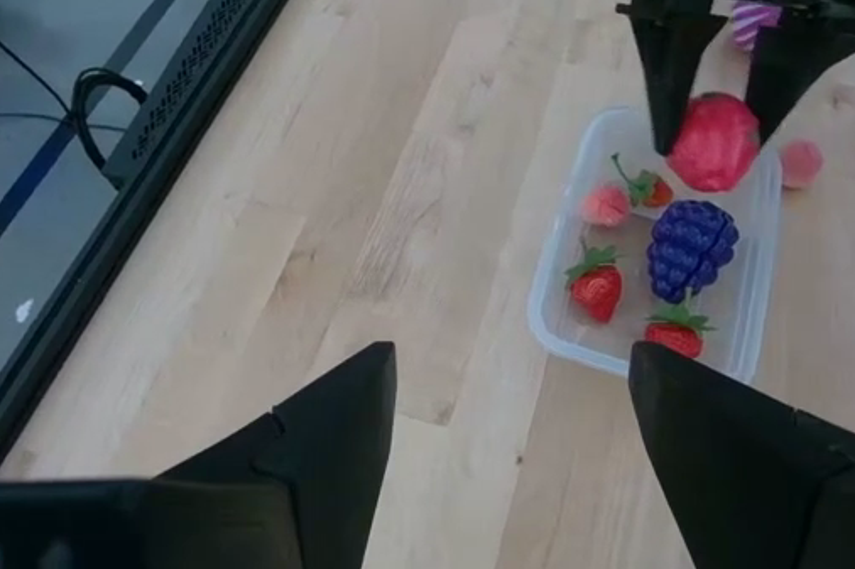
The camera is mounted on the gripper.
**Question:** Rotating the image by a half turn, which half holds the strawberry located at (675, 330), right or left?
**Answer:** left

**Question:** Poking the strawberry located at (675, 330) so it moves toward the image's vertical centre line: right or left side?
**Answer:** right

